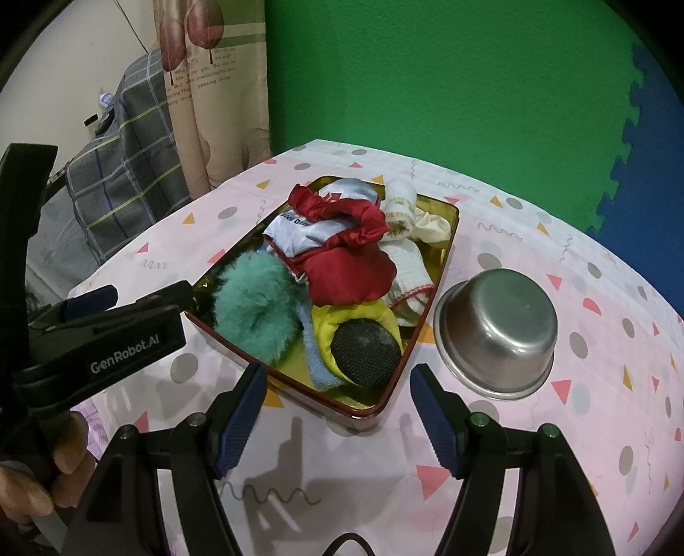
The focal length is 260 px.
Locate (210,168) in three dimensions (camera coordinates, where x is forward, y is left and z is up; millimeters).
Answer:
(469, 271, 273)

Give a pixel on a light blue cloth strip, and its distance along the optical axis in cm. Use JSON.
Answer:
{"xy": [316, 355], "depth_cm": 17.3}

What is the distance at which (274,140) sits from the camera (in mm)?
662

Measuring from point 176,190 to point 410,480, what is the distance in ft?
2.883

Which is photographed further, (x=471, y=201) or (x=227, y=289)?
(x=471, y=201)

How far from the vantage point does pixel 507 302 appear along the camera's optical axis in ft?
0.583

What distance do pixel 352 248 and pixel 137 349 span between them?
0.396ft

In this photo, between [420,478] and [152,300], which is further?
[420,478]

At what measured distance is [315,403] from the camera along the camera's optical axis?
0.157 meters

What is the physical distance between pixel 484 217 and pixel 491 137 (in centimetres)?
16.5

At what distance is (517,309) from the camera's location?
17.3cm

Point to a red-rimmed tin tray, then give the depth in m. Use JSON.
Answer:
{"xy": [370, 417], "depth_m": 0.131}

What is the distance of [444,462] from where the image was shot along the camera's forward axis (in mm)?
70

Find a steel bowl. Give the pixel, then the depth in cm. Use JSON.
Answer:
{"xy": [498, 325], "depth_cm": 16.7}

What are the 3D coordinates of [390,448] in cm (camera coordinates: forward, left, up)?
(15.6, -3.6, -10.4)

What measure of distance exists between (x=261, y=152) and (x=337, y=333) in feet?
2.030

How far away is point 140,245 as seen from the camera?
334mm

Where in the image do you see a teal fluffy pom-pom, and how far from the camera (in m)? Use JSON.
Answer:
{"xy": [257, 308], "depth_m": 0.180}

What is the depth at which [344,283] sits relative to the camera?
5.58 inches

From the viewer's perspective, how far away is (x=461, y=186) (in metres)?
0.374
